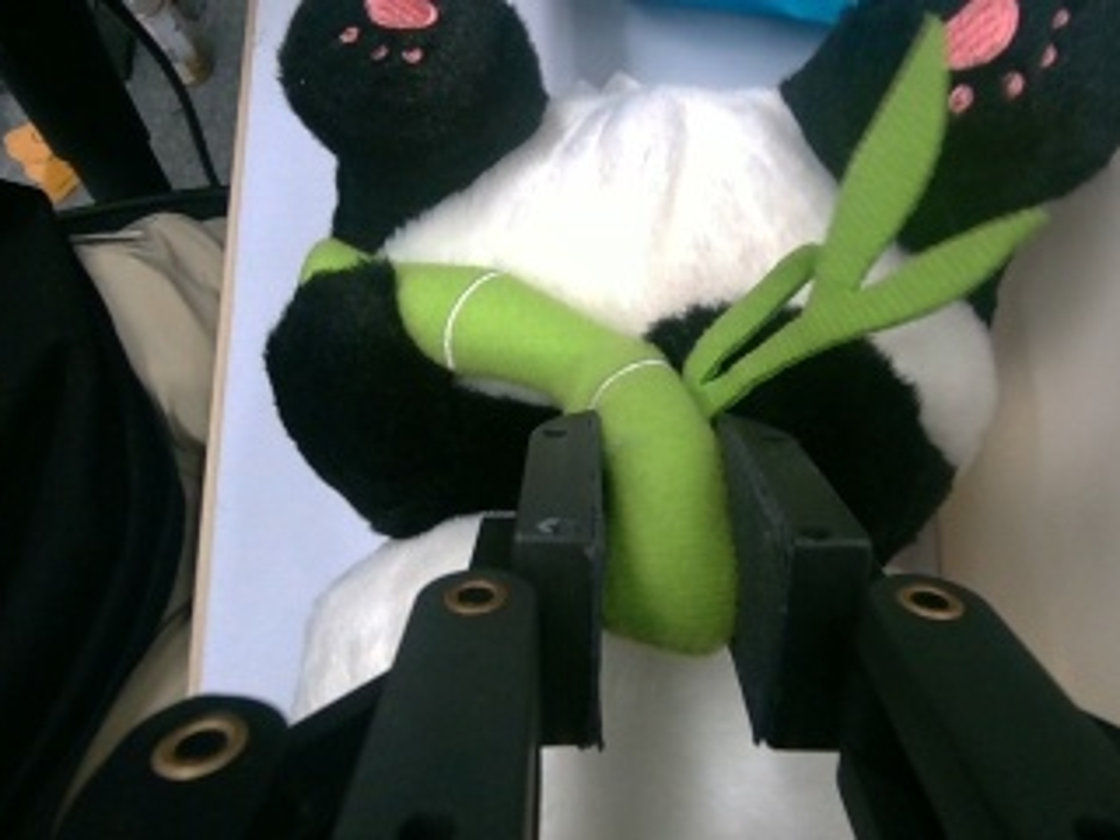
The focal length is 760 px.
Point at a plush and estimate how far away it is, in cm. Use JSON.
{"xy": [561, 267], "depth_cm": 14.0}
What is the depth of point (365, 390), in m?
0.138
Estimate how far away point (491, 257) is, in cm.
14.5
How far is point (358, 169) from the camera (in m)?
0.154
